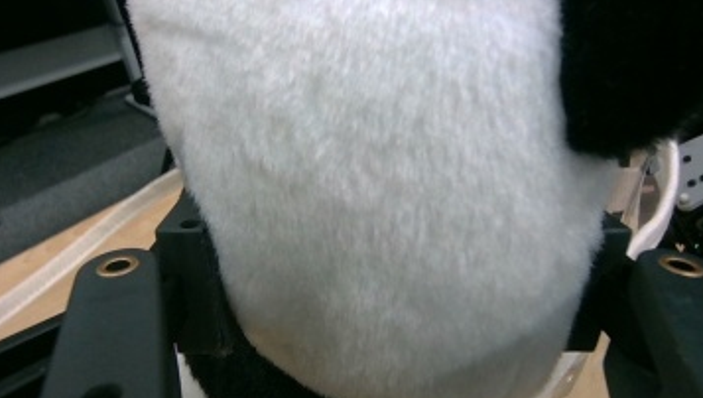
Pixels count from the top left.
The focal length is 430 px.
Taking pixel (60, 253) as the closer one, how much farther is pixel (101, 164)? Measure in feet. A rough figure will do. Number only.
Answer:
4
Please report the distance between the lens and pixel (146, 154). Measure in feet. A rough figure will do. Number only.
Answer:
6
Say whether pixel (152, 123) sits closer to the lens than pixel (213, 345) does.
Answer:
No
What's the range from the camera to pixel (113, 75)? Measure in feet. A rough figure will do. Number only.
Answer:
7
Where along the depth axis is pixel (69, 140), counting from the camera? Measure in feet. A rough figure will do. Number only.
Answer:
6
